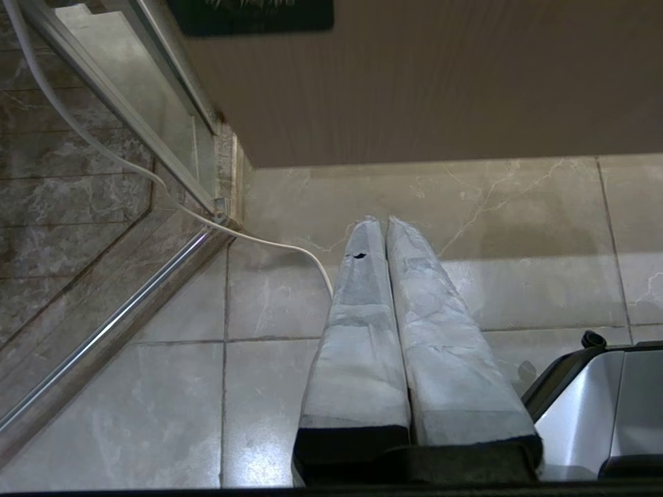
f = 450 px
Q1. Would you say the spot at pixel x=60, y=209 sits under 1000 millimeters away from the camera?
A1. yep

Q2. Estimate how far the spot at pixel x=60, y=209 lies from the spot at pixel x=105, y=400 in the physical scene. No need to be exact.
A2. 285 millimeters

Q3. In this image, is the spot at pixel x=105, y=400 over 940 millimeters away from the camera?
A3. nope

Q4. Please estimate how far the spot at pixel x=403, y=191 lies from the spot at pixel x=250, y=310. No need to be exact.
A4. 289 millimeters

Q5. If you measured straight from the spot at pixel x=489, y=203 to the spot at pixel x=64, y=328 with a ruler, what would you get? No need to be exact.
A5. 634 millimeters

